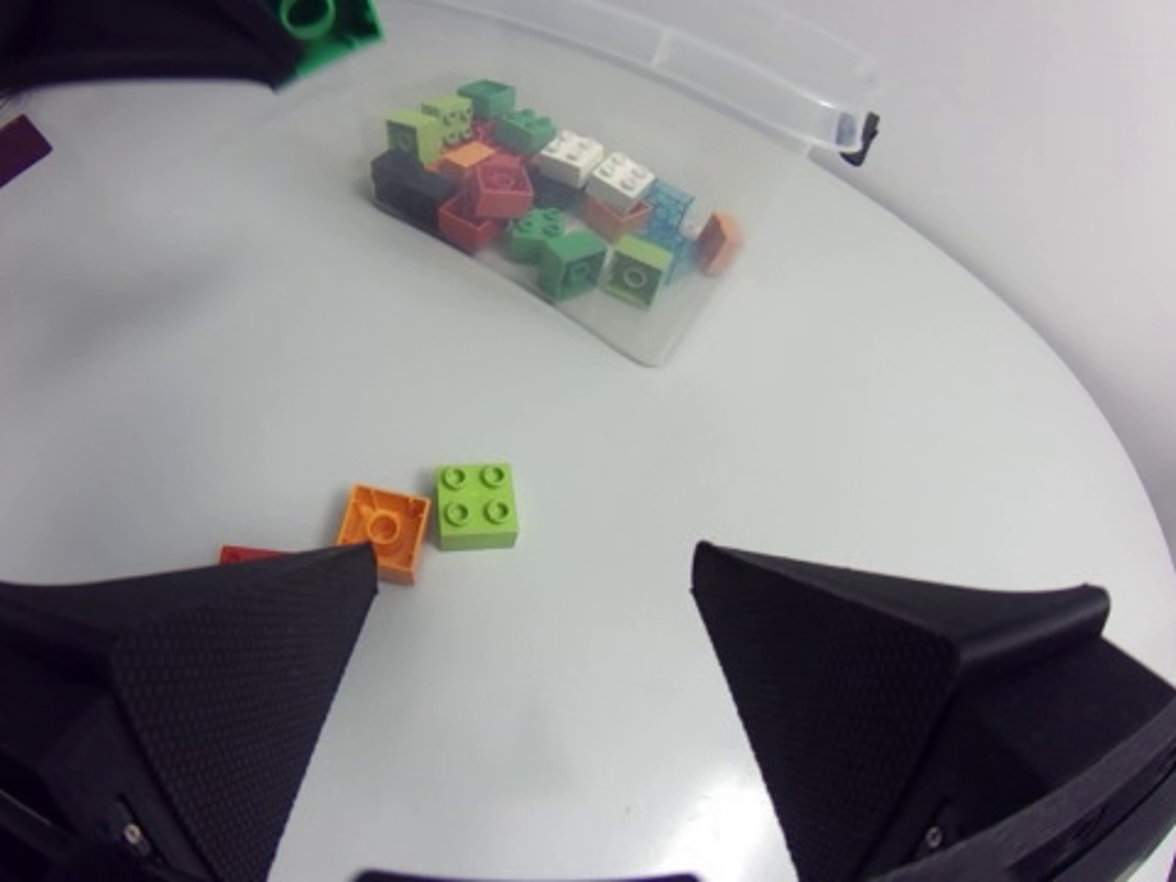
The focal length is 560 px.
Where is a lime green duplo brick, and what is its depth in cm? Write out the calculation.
Pixel: (474, 493)
Endpoints: (473, 466), (478, 547)
Apparent span = sqrt((478 - 473)**2 + (547 - 466)**2) = 81 px
Actual span ~ 3.3 cm
Depth = focal length * actual span / apparent span = 560 * 3.3 / 81 = 22.8 cm
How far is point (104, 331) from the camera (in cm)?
25.9
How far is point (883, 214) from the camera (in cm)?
48.7
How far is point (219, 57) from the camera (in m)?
0.071
